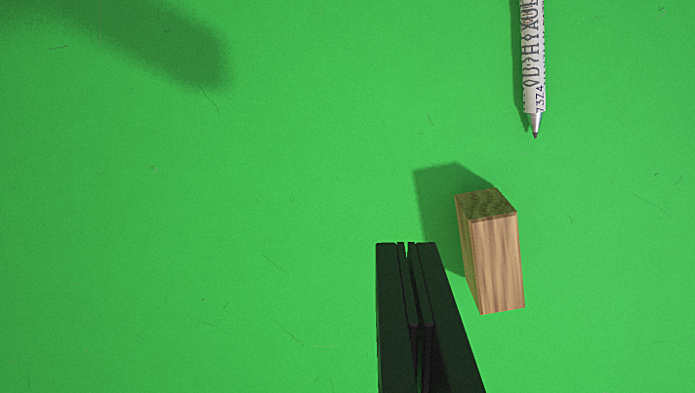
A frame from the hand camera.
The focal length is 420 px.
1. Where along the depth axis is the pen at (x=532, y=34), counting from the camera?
~183 millimeters
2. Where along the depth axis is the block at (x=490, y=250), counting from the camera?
~195 millimeters
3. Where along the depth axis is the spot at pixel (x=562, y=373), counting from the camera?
~263 millimeters
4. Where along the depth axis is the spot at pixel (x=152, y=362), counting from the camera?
~271 millimeters
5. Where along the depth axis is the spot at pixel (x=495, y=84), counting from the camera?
~201 millimeters
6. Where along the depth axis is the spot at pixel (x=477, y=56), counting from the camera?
~197 millimeters
